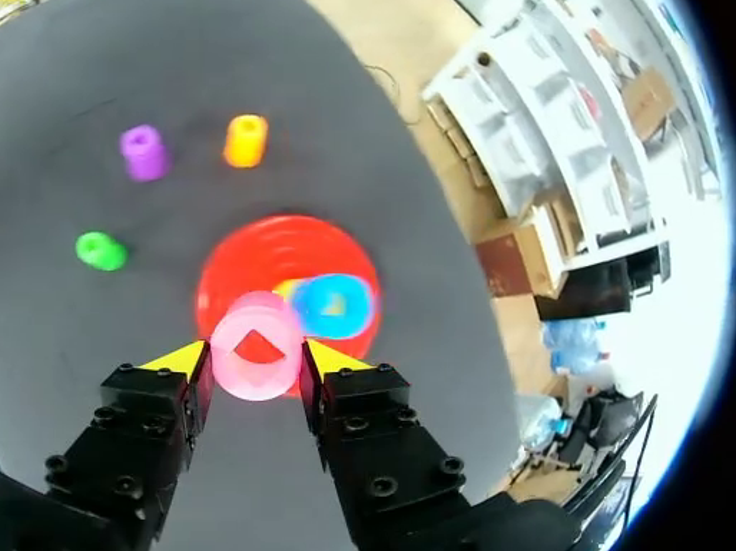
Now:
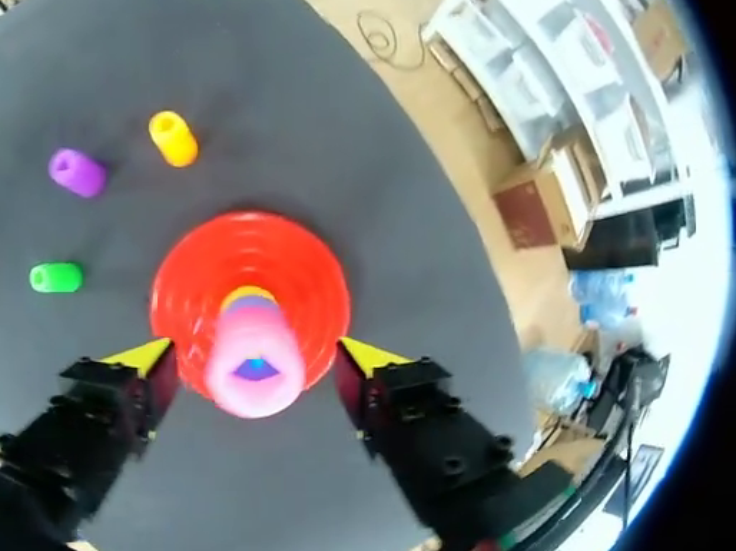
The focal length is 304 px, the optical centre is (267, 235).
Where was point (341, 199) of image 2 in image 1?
[373, 218]
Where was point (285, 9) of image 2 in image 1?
[335, 52]
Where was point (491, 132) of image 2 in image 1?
[477, 188]
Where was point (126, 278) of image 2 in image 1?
[173, 263]
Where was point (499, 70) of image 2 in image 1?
[490, 132]
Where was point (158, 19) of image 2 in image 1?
[223, 36]
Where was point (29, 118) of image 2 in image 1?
[82, 95]
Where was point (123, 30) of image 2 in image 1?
[190, 38]
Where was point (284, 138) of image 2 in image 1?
[330, 160]
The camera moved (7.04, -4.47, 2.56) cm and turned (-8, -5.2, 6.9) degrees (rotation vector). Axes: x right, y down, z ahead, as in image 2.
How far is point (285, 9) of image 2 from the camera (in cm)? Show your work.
Match in image 1: (335, 52)
Lens distortion: too large to triangulate
Estimated depth ≈ 29.4 cm
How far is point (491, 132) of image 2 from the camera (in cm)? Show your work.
Match in image 1: (477, 188)
Lens distortion: too large to triangulate
Estimated depth ≈ 110.5 cm
